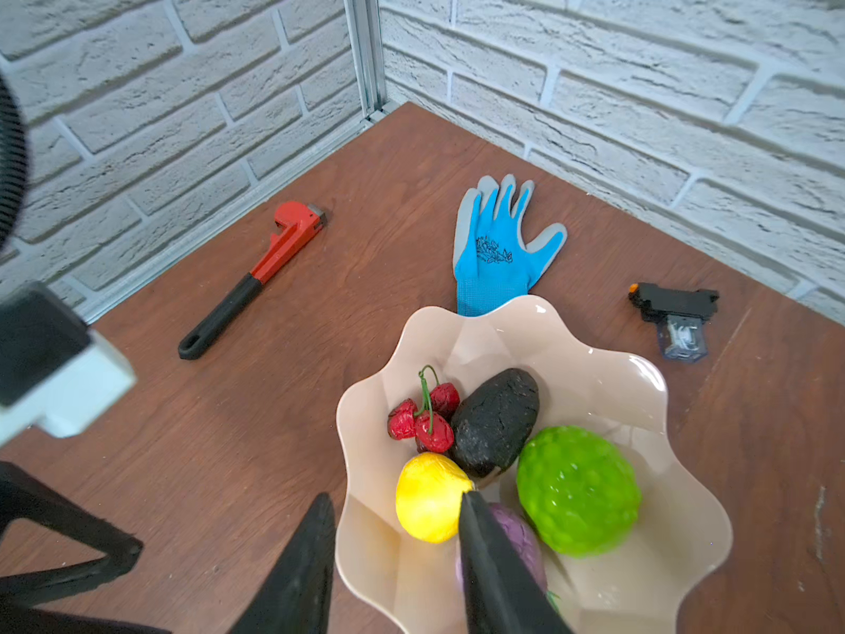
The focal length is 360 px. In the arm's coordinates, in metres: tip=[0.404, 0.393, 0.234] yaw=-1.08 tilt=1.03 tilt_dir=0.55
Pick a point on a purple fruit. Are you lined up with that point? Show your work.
Purple fruit: pixel (520, 531)
Spot straight below the gripper: (418, 533)
Offset right in the image ~ 0.066 m
Offset up in the image ~ 0.000 m
Image right, in the arm's axes = (cos(yaw), sin(yaw)) = (cos(-1.08), sin(-1.08)) = (0.471, -0.882)
Image up, in the arm's axes = (-sin(yaw), cos(yaw)) = (0.882, 0.471)
Move = offset right * image right + offset up * image up = 0.066 * (0.471, -0.882) + 0.000 * (0.882, 0.471) = (0.031, -0.058) m
Goal = tip + move = (0.404, 0.393) + (0.031, -0.058) = (0.435, 0.335) m
Distance to move = sqrt(0.031**2 + (-0.058)**2) = 0.066 m
Lined up (within 0.02 m)? 0.066 >= 0.02, so no
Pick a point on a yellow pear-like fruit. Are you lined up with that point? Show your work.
Yellow pear-like fruit: pixel (433, 485)
Spot straight below the gripper: (418, 533)
Offset right in the image ~ 0.011 m
Offset up in the image ~ 0.027 m
Image right, in the arm's axes = (cos(yaw), sin(yaw)) = (cos(-1.08), sin(-1.08)) = (0.471, -0.882)
Image up, in the arm's axes = (-sin(yaw), cos(yaw)) = (0.882, 0.471)
Move = offset right * image right + offset up * image up = 0.011 * (0.471, -0.882) + 0.027 * (0.882, 0.471) = (0.029, 0.003) m
Goal = tip + move = (0.404, 0.393) + (0.029, 0.003) = (0.433, 0.396) m
Distance to move = sqrt(0.029**2 + 0.003**2) = 0.029 m
Lined up (within 0.02 m)? 0.029 >= 0.02, so no
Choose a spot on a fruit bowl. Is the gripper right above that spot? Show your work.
Fruit bowl: pixel (623, 590)
Spot straight below the gripper: (418, 533)
Offset right in the image ~ 0.129 m
Offset up in the image ~ -0.029 m
Image right, in the arm's axes = (cos(yaw), sin(yaw)) = (cos(-1.08), sin(-1.08)) = (0.471, -0.882)
Image up, in the arm's axes = (-sin(yaw), cos(yaw)) = (0.882, 0.471)
Move = offset right * image right + offset up * image up = 0.129 * (0.471, -0.882) + (-0.029) * (0.882, 0.471) = (0.035, -0.127) m
Goal = tip + move = (0.404, 0.393) + (0.035, -0.127) = (0.439, 0.266) m
Distance to move = sqrt(0.035**2 + (-0.127)**2) = 0.132 m
Lined up (within 0.02 m)? 0.132 >= 0.02, so no
